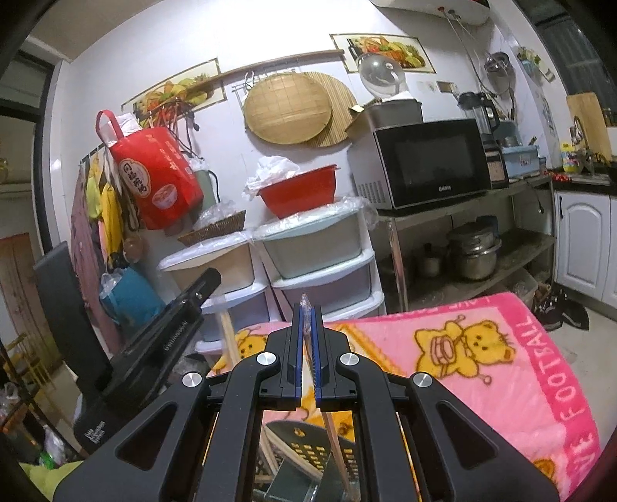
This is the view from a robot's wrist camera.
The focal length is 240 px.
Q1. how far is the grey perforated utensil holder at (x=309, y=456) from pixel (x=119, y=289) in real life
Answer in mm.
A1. approx. 947 millimeters

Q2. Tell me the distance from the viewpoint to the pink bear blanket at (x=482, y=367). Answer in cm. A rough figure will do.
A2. approx. 30 centimeters

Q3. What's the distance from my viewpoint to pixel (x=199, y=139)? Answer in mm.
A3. approx. 906 millimeters

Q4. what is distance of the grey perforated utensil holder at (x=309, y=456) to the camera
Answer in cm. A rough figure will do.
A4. approx. 20 centimeters

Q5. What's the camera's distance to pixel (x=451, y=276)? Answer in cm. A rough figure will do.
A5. approx. 90 centimeters

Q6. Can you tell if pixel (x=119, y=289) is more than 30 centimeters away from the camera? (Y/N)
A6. Y

